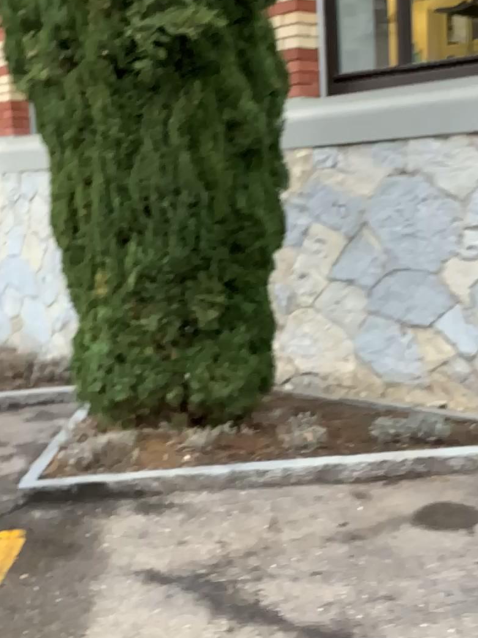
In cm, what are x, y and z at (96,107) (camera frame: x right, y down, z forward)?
(-66, -99, 455)

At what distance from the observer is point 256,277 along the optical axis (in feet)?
16.0

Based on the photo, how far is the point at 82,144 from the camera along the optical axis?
15.3 feet

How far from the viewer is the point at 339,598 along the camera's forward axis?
10.8 feet

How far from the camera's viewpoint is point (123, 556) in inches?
150

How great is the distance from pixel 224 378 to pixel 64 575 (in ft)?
4.76

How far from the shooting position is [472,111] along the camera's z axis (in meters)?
4.97

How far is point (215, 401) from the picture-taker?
4.87m

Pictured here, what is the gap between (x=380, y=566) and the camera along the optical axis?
353 centimetres

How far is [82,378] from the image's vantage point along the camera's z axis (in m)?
4.91

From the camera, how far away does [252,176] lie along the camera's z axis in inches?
188

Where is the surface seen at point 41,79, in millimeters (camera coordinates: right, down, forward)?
(-953, -1154, 4697)

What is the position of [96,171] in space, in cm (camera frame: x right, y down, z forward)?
(-68, -70, 464)

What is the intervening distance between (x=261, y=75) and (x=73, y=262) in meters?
1.31

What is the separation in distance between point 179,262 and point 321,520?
1379 mm
